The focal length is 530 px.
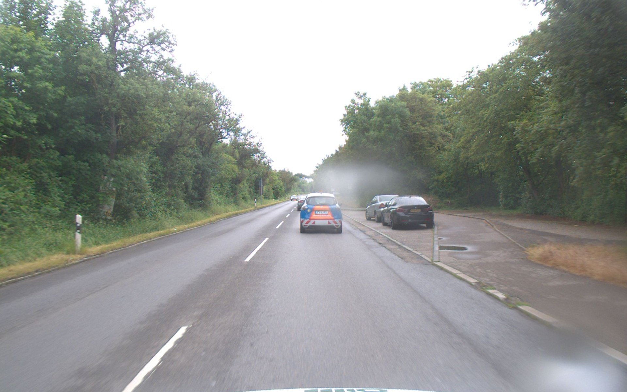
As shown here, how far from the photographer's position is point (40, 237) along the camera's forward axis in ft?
52.7

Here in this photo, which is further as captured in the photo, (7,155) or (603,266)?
(7,155)

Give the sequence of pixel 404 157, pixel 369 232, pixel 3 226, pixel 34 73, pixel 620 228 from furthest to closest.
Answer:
pixel 404 157 → pixel 620 228 → pixel 369 232 → pixel 34 73 → pixel 3 226

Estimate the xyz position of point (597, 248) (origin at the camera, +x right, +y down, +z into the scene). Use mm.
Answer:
(7112, 1355, 13461)

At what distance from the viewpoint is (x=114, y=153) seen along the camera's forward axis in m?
23.6

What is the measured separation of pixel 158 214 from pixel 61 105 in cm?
976

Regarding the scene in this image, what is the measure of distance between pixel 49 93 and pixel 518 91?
26564mm

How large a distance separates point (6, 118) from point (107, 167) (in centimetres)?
485

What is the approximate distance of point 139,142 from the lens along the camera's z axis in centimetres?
2302

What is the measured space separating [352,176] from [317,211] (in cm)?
4801

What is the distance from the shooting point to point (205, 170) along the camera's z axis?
138 feet

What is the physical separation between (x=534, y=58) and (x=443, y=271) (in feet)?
16.3

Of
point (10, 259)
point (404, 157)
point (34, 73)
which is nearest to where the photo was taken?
point (10, 259)

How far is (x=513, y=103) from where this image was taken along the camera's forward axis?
113ft

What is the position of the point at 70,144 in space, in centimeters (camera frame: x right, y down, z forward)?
(-1063, -197, 2253)

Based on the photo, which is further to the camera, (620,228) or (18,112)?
(620,228)

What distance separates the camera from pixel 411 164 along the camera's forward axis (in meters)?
52.9

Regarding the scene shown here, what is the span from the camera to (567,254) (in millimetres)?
10804

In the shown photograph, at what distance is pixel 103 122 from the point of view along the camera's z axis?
20716 mm

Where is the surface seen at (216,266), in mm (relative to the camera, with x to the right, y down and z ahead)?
(-2242, 1535, 11589)

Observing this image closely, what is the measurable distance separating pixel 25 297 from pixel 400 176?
156ft

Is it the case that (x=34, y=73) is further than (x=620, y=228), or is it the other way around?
(x=620, y=228)

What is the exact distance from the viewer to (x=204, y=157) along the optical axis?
44.8 m
